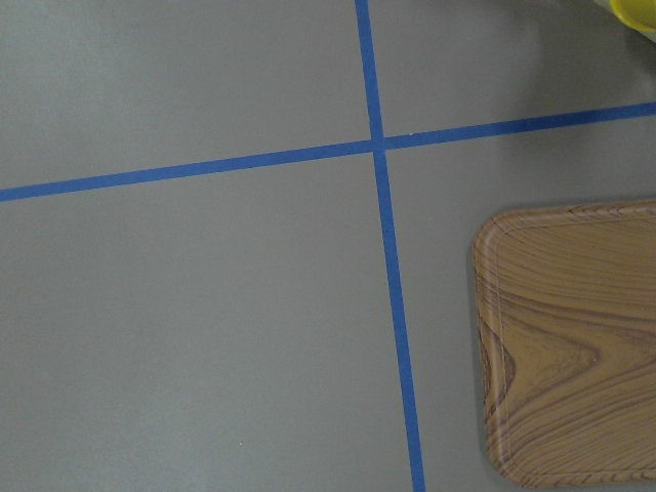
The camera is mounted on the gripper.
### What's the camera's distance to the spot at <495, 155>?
37.3 centimetres

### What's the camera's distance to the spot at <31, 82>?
39.5 centimetres

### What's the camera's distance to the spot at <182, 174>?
39.0 centimetres

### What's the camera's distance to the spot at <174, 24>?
38.5 centimetres

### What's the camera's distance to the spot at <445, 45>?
37.3 centimetres

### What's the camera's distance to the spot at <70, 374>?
40.2 centimetres

